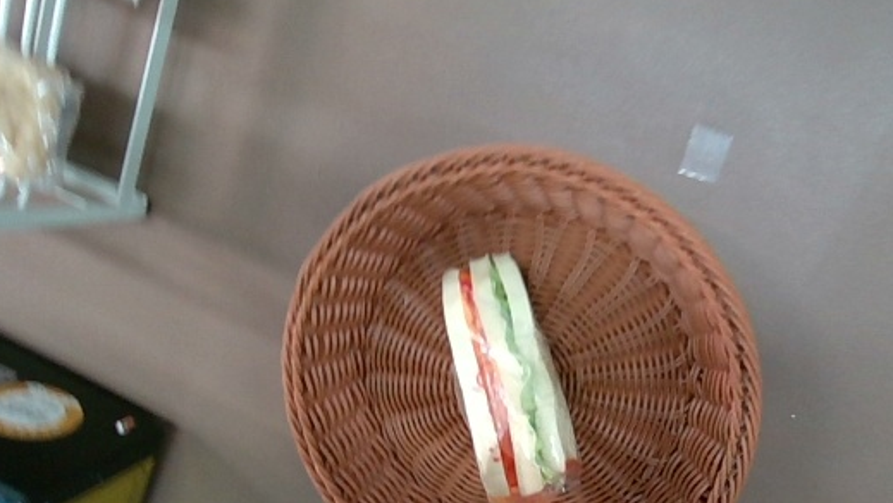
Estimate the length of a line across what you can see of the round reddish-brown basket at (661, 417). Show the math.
True size: about 29.3 cm
Opposite edges: (283, 381), (759, 381)
Size in pixels = 759 - 283 = 476 px
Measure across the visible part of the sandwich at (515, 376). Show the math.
True size: about 5.3 cm
Opposite edges: (460, 390), (553, 367)
Size in pixels = sqrt((553 - 460)^2 + (390 - 367)^2) = 96 px
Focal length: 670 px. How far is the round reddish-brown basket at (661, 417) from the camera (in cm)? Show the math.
Distance from the camera = focal length * true size / size in pixels = 670 * 29.3 / 476 = 41.2 cm
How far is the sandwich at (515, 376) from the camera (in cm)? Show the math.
Distance from the camera = focal length * true size / size in pixels = 670 * 5.3 / 96 = 37.0 cm
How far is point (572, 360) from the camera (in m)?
0.434
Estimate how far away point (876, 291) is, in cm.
41.2
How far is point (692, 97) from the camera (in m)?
0.407
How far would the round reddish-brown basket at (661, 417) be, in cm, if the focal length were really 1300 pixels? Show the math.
Distance from the camera = focal length * true size / size in pixels = 1300 * 29.3 / 476 = 80.0 cm
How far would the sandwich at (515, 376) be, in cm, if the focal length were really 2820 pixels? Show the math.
Distance from the camera = focal length * true size / size in pixels = 2820 * 5.3 / 96 = 155.7 cm
